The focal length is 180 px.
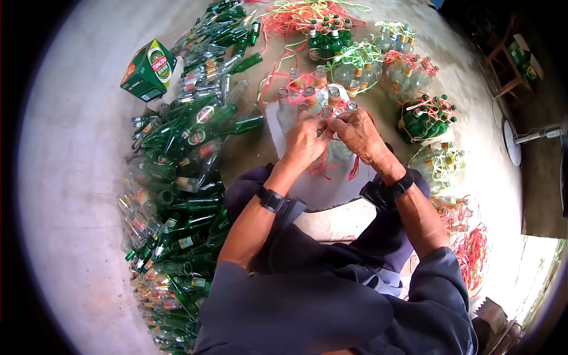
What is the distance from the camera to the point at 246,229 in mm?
320

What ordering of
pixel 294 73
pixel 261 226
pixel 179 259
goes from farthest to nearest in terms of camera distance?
pixel 179 259, pixel 294 73, pixel 261 226

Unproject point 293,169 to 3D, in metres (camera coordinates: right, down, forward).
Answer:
(-0.005, -0.015, 0.339)

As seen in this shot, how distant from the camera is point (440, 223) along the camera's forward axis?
0.794 ft

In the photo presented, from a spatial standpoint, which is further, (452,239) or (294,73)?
(452,239)

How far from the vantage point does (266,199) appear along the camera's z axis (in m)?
0.328

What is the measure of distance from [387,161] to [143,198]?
0.857 metres

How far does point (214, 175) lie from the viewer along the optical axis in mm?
855

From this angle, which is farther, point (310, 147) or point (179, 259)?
point (179, 259)

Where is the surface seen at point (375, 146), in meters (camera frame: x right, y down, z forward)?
(0.124, -0.049, 0.267)

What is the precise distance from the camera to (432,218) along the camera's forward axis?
0.245m

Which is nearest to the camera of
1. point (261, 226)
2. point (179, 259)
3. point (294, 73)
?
point (261, 226)

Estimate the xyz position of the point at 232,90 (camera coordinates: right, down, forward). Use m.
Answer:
(-0.363, -0.495, 0.909)

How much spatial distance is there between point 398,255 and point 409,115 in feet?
1.999

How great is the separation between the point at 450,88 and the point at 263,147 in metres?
1.309

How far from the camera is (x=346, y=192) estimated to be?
608mm

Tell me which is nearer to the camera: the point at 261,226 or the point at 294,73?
the point at 261,226

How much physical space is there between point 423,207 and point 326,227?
23.69 inches

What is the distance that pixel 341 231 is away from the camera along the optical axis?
0.810 metres

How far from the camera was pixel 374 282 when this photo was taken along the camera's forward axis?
347mm

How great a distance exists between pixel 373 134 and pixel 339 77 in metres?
0.602

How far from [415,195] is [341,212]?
0.581 m

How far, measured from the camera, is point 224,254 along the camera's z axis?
31.5 centimetres
